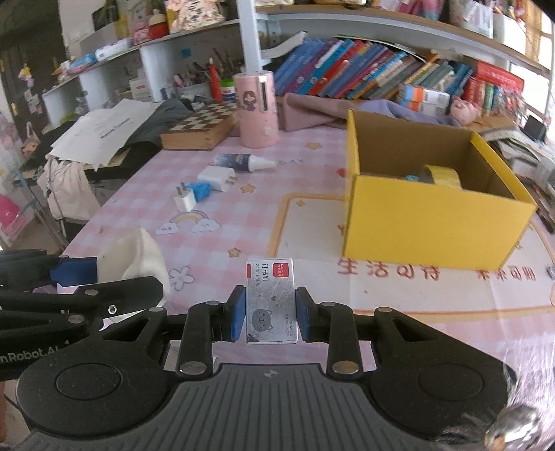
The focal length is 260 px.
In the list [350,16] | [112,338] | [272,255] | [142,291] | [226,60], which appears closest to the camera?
[112,338]

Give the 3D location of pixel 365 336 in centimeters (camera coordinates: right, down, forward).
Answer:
(3.4, 3.7, 8.2)

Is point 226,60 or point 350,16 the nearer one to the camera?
point 350,16

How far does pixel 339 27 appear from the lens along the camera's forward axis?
2.168 feet

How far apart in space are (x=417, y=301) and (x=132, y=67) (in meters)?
1.368

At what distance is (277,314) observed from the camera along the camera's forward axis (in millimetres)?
128

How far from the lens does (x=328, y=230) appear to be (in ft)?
1.140

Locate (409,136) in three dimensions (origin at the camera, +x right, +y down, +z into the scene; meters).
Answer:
(0.236, -0.160, 0.370)

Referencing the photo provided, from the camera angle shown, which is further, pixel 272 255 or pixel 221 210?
pixel 221 210

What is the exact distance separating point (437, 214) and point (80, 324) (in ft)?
0.971

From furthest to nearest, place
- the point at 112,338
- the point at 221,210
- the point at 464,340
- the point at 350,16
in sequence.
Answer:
1. the point at 350,16
2. the point at 221,210
3. the point at 464,340
4. the point at 112,338

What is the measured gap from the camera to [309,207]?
0.386 metres

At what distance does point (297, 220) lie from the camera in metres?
0.366

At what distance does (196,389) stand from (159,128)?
706 millimetres

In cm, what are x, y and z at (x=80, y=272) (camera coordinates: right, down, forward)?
(-12.4, 2.7, 13.6)

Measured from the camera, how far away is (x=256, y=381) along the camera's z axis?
0.053 metres

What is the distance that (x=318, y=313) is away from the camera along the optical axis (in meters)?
0.096

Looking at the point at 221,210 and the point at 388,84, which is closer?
the point at 221,210

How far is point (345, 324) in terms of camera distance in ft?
0.257

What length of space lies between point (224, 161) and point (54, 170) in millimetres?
630

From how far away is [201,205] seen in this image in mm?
415

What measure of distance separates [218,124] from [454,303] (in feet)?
1.897

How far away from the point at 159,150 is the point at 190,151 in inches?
5.22
